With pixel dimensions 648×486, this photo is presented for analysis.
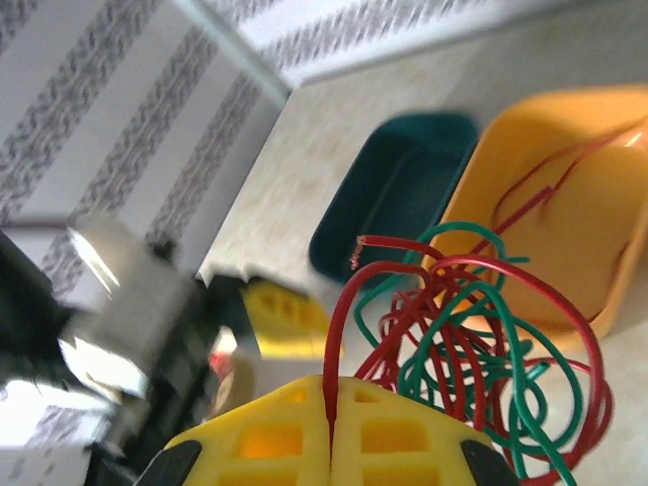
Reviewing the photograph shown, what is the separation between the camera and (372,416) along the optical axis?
71 mm

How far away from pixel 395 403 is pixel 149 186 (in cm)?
81.9

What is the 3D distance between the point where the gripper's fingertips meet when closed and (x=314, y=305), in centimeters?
14.5

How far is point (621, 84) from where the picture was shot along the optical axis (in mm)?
418

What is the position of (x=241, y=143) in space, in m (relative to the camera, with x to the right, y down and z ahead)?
(-0.193, -0.242, 0.927)

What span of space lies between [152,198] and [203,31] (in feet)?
1.212

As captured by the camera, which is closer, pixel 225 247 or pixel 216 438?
pixel 216 438

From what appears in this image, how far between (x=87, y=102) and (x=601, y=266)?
0.806 metres

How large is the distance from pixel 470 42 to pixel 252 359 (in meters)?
0.580

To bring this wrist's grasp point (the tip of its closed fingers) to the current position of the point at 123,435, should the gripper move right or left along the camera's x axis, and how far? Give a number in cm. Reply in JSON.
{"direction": "left", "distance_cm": 9.5}

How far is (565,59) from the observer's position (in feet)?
1.568

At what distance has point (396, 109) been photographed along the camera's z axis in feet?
2.105

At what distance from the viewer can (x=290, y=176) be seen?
0.754 metres

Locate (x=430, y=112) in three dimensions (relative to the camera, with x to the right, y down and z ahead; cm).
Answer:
(13.2, -16.6, 49.1)

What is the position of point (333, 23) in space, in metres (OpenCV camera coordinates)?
(0.017, -0.411, 0.727)

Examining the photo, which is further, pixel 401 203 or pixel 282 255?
pixel 282 255

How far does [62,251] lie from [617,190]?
0.814 m

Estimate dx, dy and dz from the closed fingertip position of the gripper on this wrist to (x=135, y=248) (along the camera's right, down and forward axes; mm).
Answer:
(-80, -35, 73)

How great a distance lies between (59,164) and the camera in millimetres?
685

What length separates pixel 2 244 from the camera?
0.183m

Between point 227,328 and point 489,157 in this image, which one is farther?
point 489,157

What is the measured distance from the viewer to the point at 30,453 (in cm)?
69.8

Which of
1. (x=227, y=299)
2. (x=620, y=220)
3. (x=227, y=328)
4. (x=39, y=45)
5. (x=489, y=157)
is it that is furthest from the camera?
(x=39, y=45)

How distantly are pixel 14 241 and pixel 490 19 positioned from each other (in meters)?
0.834

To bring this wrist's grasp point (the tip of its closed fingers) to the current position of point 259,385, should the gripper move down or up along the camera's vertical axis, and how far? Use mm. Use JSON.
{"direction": "down", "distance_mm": 156}

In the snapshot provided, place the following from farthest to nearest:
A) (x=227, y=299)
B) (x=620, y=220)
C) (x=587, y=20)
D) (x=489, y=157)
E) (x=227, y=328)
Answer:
(x=587, y=20) → (x=489, y=157) → (x=620, y=220) → (x=227, y=328) → (x=227, y=299)

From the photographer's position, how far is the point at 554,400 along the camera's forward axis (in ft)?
1.078
